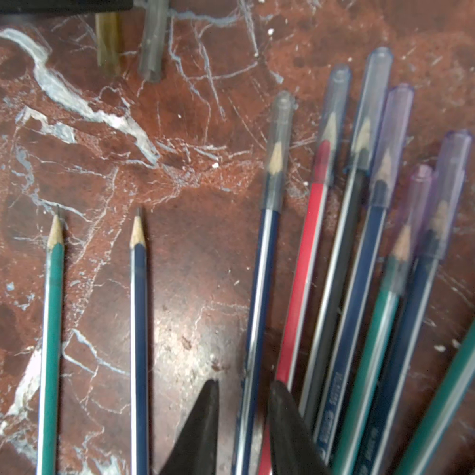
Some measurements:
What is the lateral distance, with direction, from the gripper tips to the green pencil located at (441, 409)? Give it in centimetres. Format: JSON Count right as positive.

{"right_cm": 7.3}

